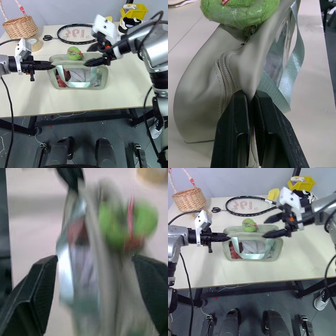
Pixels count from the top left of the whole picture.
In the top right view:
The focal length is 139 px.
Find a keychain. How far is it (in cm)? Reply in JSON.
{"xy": [239, 11], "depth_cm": 11.7}
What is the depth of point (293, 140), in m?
0.061
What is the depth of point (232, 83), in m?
0.103
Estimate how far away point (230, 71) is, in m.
0.103
